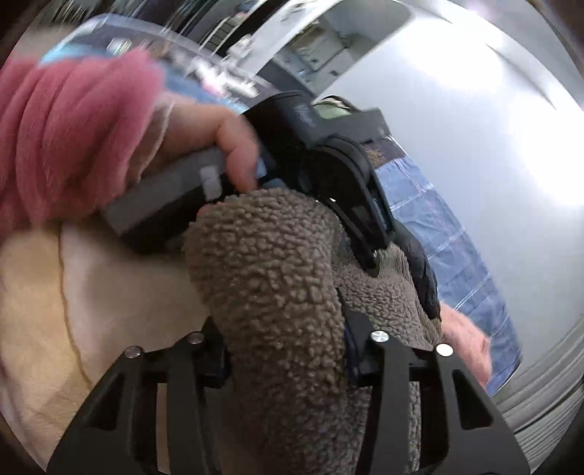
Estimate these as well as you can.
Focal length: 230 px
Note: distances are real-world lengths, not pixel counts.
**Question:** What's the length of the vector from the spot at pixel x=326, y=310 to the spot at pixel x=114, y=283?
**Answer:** About 0.12 metres.

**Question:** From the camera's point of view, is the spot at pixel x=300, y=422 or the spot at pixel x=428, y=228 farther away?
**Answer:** The spot at pixel x=428, y=228.

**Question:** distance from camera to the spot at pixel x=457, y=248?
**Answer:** About 1.01 metres.

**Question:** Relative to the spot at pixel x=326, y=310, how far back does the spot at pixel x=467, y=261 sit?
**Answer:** About 0.90 metres.

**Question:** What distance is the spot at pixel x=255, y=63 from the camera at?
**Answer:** About 2.11 metres.

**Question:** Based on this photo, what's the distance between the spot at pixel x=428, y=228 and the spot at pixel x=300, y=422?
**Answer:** About 1.26 metres.

